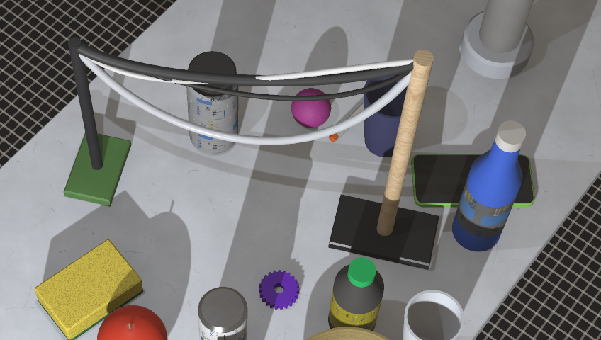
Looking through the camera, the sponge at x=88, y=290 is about 1.5 meters away.
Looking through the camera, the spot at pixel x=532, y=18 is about 1.7 meters away.
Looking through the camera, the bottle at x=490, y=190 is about 1.4 meters away.
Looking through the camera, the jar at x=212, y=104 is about 1.5 meters away.
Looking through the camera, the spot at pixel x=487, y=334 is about 2.4 meters away.
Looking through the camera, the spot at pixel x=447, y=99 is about 1.7 meters away.
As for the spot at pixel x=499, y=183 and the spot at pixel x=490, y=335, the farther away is the spot at pixel x=490, y=335.
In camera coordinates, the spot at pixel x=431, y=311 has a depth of 1.4 meters.
